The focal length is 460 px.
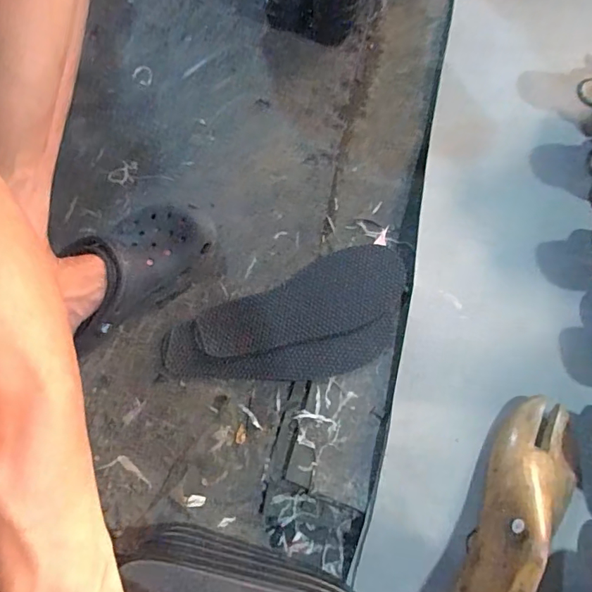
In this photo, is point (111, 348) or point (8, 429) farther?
point (111, 348)

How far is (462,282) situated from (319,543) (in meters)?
0.326

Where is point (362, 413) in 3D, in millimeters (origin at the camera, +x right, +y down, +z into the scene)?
(70, 124, 478)

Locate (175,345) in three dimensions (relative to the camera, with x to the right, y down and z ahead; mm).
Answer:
(-137, 57, 524)

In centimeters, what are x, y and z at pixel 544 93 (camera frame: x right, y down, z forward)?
(34.2, -27.8, 63.1)

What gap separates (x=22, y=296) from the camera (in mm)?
256

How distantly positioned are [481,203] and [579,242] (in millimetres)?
124

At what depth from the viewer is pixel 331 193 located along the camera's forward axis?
23.44 inches

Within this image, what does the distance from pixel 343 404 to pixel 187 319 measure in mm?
201

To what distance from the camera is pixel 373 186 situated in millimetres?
607

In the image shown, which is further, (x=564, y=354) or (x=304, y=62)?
(x=304, y=62)

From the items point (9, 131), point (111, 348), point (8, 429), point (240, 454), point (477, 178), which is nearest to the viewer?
point (8, 429)

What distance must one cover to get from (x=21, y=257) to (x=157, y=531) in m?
0.327

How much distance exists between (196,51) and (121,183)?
0.755 ft

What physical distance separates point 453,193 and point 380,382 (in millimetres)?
275

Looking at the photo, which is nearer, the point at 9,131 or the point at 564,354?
the point at 9,131

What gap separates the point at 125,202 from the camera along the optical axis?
1.932 feet

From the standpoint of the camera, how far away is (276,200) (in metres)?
0.584

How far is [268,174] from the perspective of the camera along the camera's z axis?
59.4 cm

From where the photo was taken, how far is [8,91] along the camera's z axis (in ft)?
1.168

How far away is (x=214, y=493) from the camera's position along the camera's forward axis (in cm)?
47.2

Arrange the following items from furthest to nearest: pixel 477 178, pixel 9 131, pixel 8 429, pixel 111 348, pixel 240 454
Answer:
pixel 477 178, pixel 111 348, pixel 240 454, pixel 9 131, pixel 8 429

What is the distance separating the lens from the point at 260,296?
53.5cm
